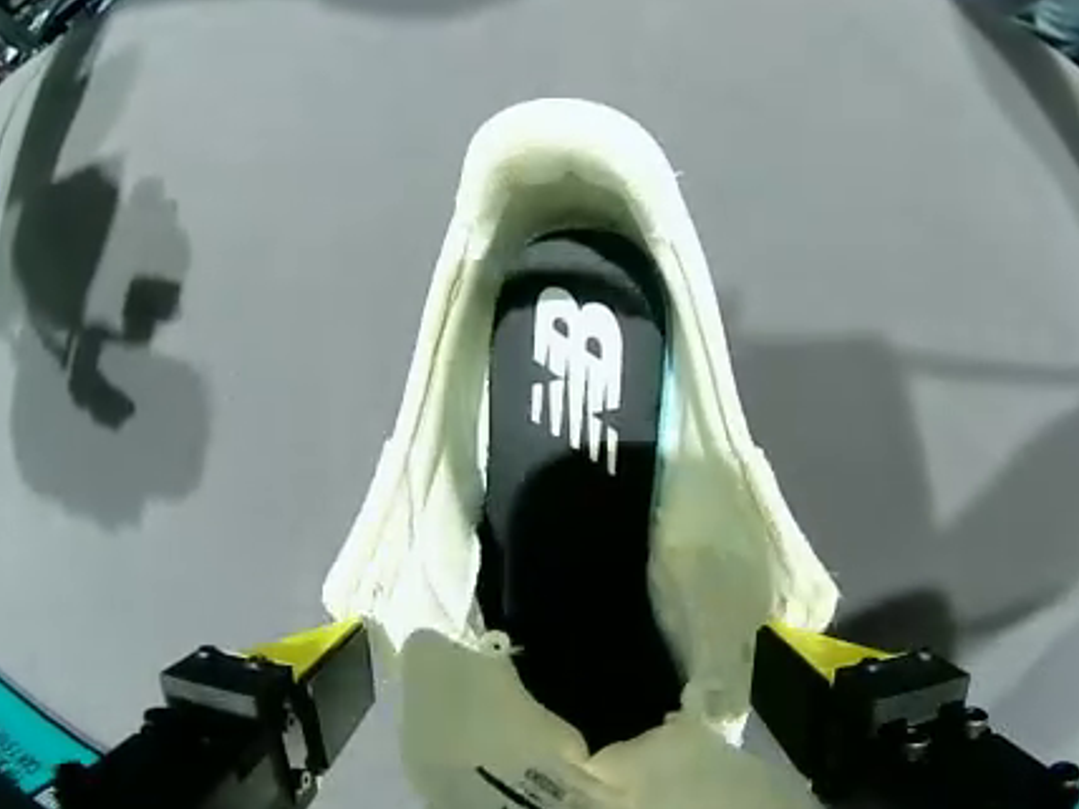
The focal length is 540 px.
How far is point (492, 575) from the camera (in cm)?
17.6
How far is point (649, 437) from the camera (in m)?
0.172
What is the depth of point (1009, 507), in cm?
21.6
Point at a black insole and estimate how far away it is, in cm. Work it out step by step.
Location: (565, 467)
Endpoints: (485, 495), (654, 488)
Apparent span = sqrt((654 - 485)^2 + (495 - 488)^2) = 169 px
Actual span: about 5.6 cm
Depth = focal length * actual span / apparent span = 540 * 5.6 / 169 = 17.9 cm
